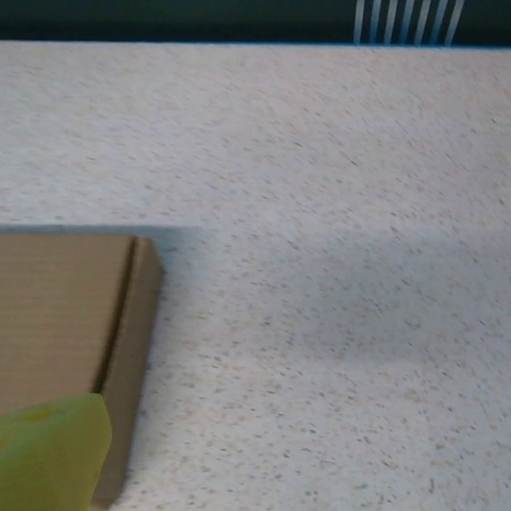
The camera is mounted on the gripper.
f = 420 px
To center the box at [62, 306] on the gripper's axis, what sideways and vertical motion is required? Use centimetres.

left: 15.5; down: 6.7

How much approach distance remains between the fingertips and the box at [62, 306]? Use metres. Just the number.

0.149

